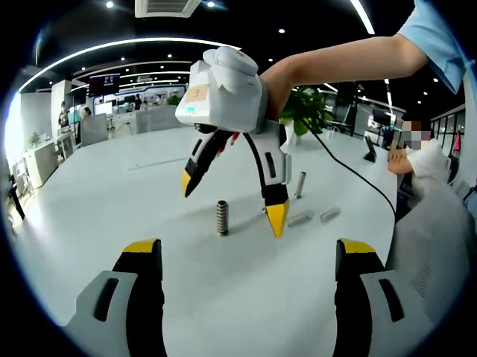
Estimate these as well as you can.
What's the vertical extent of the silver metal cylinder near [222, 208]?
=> 5.7 cm
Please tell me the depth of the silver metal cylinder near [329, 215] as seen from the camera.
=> 25.8 cm
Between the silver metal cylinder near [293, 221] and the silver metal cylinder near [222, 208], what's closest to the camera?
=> The silver metal cylinder near [222, 208]
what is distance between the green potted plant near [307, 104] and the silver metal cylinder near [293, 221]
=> 55.3 cm
